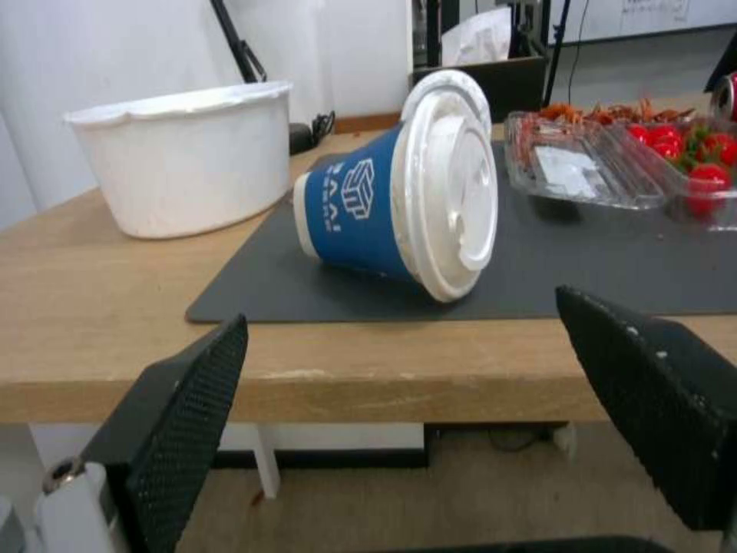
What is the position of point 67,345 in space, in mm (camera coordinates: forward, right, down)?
(244, -198, 33)

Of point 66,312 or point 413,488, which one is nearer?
point 66,312

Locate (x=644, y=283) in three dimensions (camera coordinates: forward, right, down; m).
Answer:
(0.226, 0.169, 0.002)

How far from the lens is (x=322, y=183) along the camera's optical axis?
248mm

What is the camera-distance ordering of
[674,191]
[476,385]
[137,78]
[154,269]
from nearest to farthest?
[476,385]
[674,191]
[154,269]
[137,78]

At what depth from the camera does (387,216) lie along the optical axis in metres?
0.205

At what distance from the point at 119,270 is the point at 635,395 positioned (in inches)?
14.64

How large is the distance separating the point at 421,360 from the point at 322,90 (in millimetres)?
683

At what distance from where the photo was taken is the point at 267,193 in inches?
15.97

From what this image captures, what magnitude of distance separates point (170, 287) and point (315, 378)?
6.49 inches

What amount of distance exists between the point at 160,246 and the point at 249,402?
0.225 m

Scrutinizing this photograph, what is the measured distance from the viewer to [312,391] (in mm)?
195

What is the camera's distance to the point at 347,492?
1074 millimetres

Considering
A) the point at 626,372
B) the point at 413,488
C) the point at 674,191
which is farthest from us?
the point at 413,488

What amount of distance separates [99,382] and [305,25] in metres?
0.687

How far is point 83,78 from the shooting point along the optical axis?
809 millimetres

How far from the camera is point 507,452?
3.664 feet

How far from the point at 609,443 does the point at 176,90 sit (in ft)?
4.460

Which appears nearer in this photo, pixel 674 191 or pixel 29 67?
pixel 674 191

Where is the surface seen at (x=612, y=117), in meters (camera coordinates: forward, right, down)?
(0.454, 0.301, -0.149)

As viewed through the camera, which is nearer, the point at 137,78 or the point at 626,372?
the point at 626,372

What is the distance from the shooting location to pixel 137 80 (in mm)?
801

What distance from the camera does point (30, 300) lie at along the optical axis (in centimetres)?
30.1
